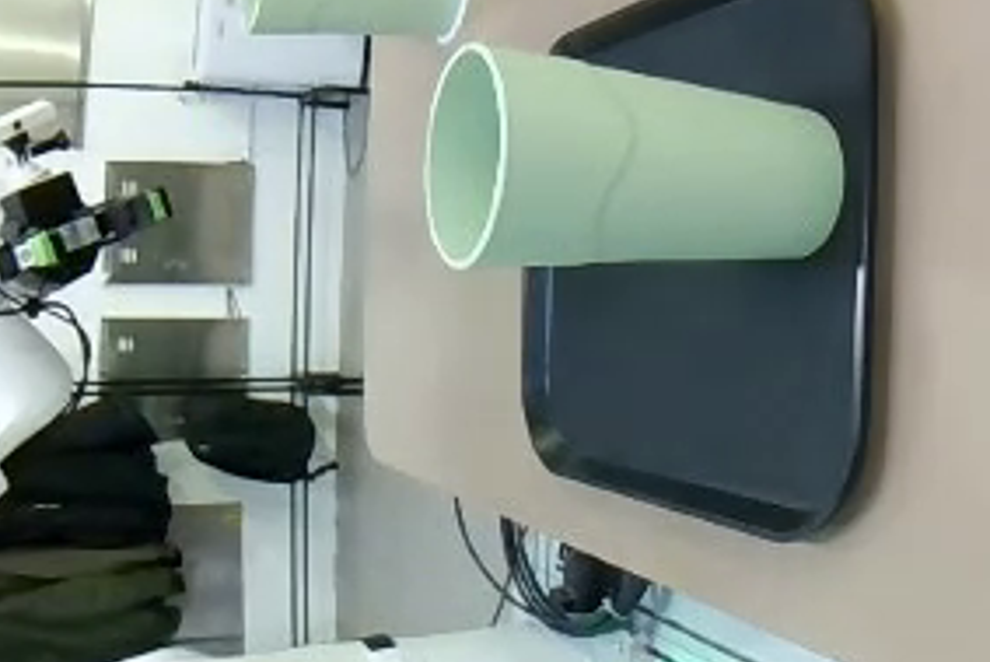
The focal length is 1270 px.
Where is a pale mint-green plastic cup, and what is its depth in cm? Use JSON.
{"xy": [564, 162], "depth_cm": 45.0}
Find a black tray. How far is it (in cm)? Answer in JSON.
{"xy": [690, 387], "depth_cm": 63.7}
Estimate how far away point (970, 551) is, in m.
0.456
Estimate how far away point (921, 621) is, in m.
0.482
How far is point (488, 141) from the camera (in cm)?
50.4
